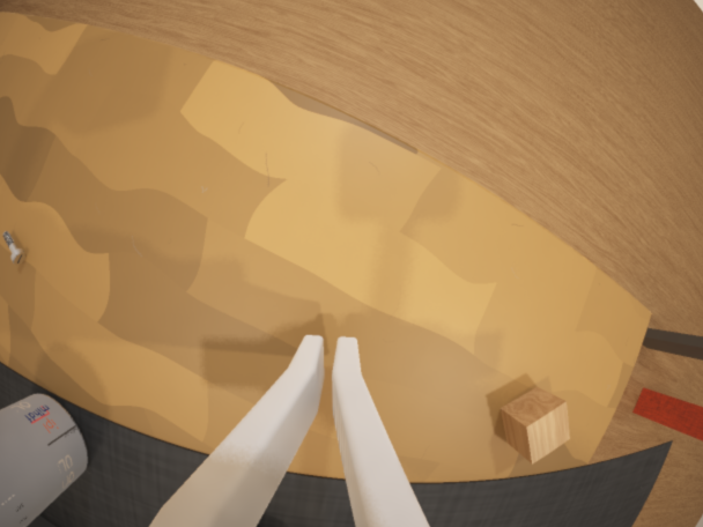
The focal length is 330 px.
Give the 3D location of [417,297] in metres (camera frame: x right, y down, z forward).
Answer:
(0.030, 0.015, 0.145)

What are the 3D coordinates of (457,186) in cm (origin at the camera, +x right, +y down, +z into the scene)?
(5.0, -3.6, 14.8)

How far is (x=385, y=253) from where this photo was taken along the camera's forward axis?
14.4cm

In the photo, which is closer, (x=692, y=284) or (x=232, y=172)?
(x=232, y=172)

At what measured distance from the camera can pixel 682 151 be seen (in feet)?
3.490

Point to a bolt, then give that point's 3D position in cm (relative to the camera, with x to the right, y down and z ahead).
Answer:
[16,253], at (-18.1, -0.4, 11.4)

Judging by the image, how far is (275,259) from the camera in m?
0.139

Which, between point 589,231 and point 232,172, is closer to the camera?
point 232,172

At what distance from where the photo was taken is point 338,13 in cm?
86.4

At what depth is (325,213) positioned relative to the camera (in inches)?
5.56

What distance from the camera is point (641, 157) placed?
100.6 cm

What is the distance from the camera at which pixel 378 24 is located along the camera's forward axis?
0.878 m

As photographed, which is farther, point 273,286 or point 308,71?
point 308,71

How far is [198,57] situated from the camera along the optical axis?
5.30 inches

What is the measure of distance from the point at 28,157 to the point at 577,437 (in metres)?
0.379

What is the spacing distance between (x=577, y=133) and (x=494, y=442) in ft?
4.091

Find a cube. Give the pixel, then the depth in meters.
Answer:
(535, 423), 0.126 meters

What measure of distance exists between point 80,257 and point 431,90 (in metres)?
1.001

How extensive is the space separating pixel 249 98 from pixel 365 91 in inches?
33.40
